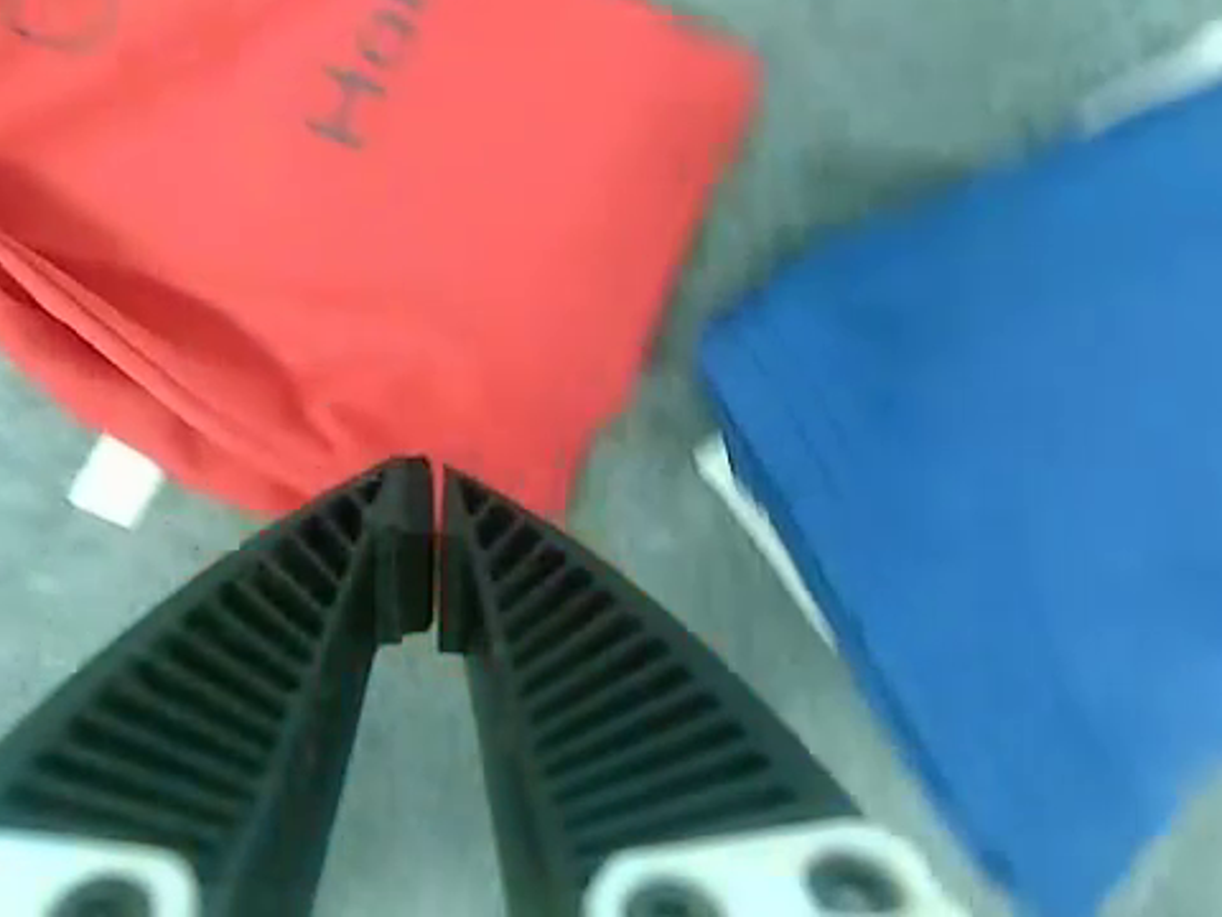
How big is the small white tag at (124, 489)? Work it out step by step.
Physical size ~ 1.7 cm
Endpoints: (85, 466), (149, 504)
Size in the image = sqrt((149 - 85)**2 + (504 - 466)**2) = 74 px
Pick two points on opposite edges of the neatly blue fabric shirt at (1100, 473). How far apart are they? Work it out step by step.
Physical size ~ 13.8 cm
Endpoints: (982, 176), (1216, 765)
Size in the image = sqrt((1216 - 982)**2 + (765 - 176)**2) = 634 px
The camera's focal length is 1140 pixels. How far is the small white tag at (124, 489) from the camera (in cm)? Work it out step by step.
Depth = focal length * physical size / size in the image = 1140 * 1.7 / 74 = 26.2 cm
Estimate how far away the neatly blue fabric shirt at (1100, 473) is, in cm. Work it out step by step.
Depth = focal length * physical size / size in the image = 1140 * 13.8 / 634 = 24.8 cm
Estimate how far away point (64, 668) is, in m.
0.268
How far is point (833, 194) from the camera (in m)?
0.280
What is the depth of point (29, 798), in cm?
8.1
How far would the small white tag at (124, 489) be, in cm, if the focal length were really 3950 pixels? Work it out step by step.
Depth = focal length * physical size / size in the image = 3950 * 1.7 / 74 = 90.7 cm
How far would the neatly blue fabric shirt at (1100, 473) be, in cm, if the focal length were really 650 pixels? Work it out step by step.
Depth = focal length * physical size / size in the image = 650 * 13.8 / 634 = 14.1 cm
